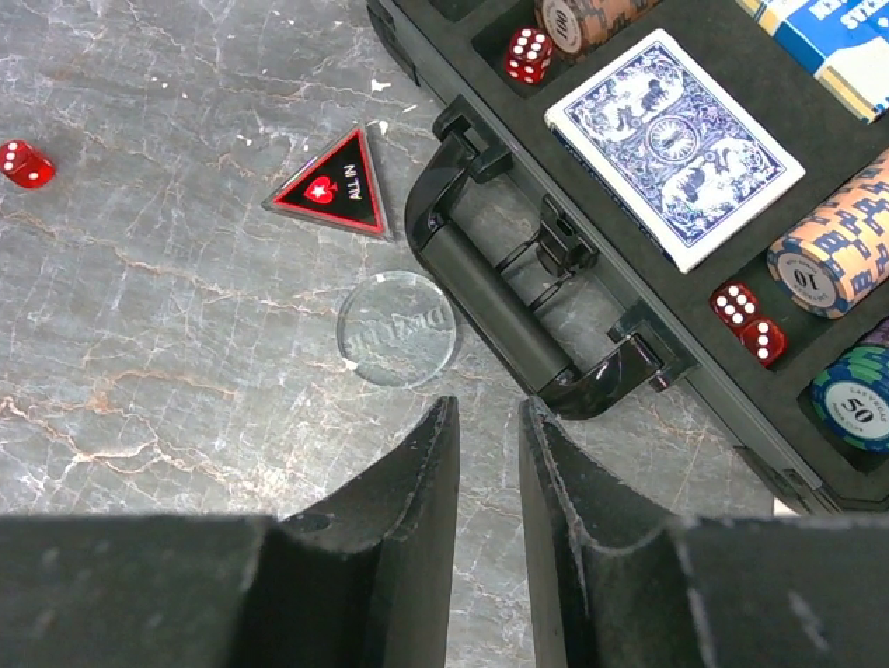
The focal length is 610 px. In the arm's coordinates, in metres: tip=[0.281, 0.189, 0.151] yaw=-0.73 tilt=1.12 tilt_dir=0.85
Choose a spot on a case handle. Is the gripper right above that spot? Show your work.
Case handle: at (520, 316)
Going straight down, the gripper lands at: (497, 442)
Error right in the image ~ 0.012 m
Error up in the image ~ 0.055 m
Image right, in the arm's axes = (cos(yaw), sin(yaw)) = (cos(-0.73), sin(-0.73)) = (0.745, -0.667)
Image up, in the arm's axes = (-sin(yaw), cos(yaw)) = (0.667, 0.745)
Move = error right * image right + error up * image up = 0.012 * (0.745, -0.667) + 0.055 * (0.667, 0.745) = (0.046, 0.033) m
Target = tip + move = (0.281, 0.189) + (0.046, 0.033) = (0.327, 0.222) m
Length of the move = sqrt(0.046**2 + 0.033**2) = 0.057 m
Lined up (within 0.02 m)? 0.057 >= 0.02, so no
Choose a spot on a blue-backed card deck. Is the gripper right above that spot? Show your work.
Blue-backed card deck: at (675, 141)
Going straight down, the gripper lands at: (497, 442)
Error right in the image ~ 0.075 m
Error up in the image ~ 0.120 m
Image right, in the arm's axes = (cos(yaw), sin(yaw)) = (cos(-0.73), sin(-0.73)) = (0.745, -0.667)
Image up, in the arm's axes = (-sin(yaw), cos(yaw)) = (0.667, 0.745)
Move = error right * image right + error up * image up = 0.075 * (0.745, -0.667) + 0.120 * (0.667, 0.745) = (0.136, 0.039) m
Target = tip + move = (0.281, 0.189) + (0.136, 0.039) = (0.417, 0.228) m
Length of the move = sqrt(0.136**2 + 0.039**2) = 0.141 m
Lined up (within 0.02 m)? 0.141 >= 0.02, so no
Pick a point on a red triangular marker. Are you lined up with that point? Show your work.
Red triangular marker: at (328, 188)
Going straight down, the gripper lands at: (497, 442)
Error right in the image ~ -0.085 m
Error up in the image ~ 0.127 m
Image right, in the arm's axes = (cos(yaw), sin(yaw)) = (cos(-0.73), sin(-0.73)) = (0.745, -0.667)
Image up, in the arm's axes = (-sin(yaw), cos(yaw)) = (0.667, 0.745)
Move = error right * image right + error up * image up = -0.085 * (0.745, -0.667) + 0.127 * (0.667, 0.745) = (0.021, 0.151) m
Target = tip + move = (0.281, 0.189) + (0.021, 0.151) = (0.302, 0.340) m
Length of the move = sqrt(0.021**2 + 0.151**2) = 0.152 m
Lined up (within 0.02 m)? 0.152 >= 0.02, so no
